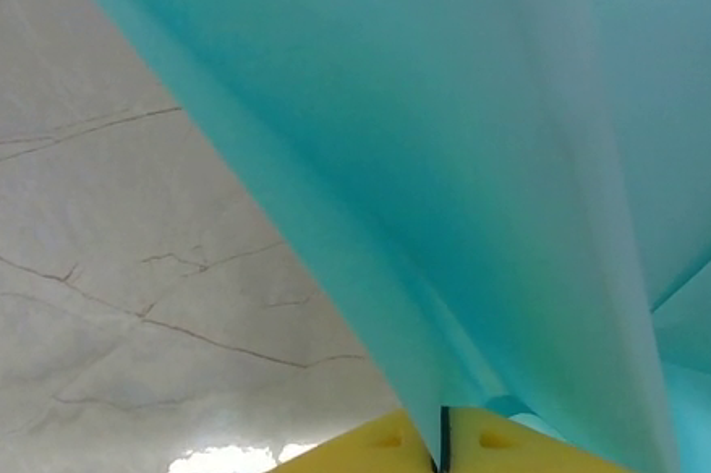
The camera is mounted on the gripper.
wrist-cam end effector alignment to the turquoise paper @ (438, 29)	left: 0 cm, up: 5 cm
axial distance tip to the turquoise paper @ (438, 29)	5 cm
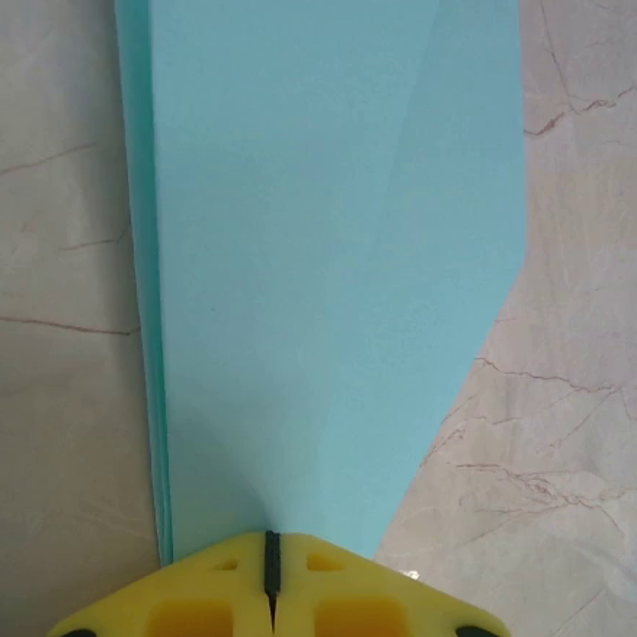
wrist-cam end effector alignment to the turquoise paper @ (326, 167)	right: 1 cm, up: 6 cm
